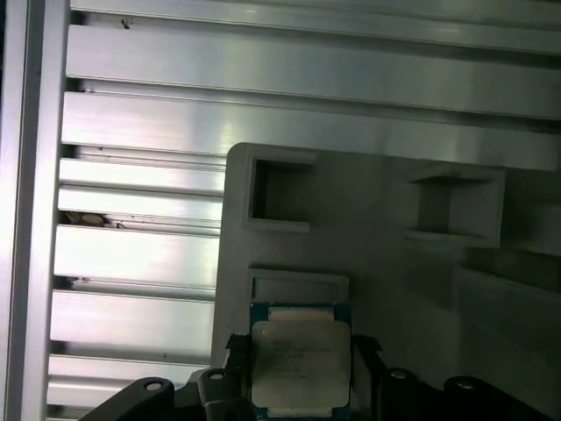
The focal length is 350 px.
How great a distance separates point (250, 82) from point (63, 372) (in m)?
0.209

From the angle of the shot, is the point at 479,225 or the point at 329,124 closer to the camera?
the point at 479,225

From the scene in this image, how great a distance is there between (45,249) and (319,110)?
7.27 inches

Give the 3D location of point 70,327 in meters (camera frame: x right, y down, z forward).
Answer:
(-0.127, 0.068, 0.208)

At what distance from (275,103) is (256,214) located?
74mm

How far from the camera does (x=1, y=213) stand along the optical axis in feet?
0.665

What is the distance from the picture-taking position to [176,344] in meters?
0.210

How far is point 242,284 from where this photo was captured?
0.661ft

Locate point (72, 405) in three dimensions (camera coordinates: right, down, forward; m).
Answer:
(-0.128, 0.117, 0.210)

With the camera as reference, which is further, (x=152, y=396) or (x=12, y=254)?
(x=12, y=254)

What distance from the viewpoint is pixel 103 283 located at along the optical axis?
20.8 cm

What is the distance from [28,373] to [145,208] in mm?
123

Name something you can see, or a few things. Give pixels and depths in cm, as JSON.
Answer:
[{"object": "cpu", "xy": [301, 356], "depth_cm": 14.5}]

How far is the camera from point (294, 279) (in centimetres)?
19.2

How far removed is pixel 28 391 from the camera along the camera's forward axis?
0.680ft

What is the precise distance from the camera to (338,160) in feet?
0.663

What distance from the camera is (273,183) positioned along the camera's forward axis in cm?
20.2

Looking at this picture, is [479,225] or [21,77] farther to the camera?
[21,77]
